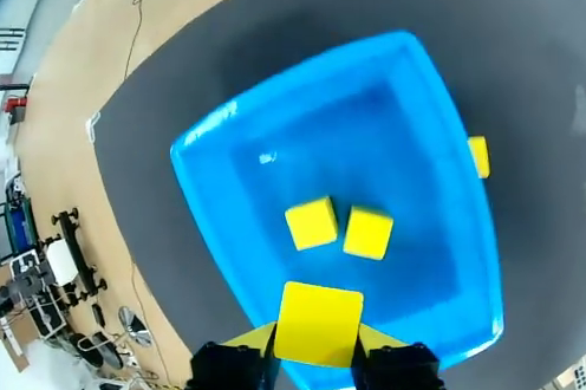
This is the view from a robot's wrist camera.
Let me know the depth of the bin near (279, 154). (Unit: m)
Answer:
Close to 0.197m.
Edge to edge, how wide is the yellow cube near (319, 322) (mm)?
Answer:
Close to 33mm.
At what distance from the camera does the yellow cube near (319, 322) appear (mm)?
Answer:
Maybe 94mm.
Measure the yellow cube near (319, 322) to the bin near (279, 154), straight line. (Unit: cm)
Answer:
The distance is about 14.7cm.
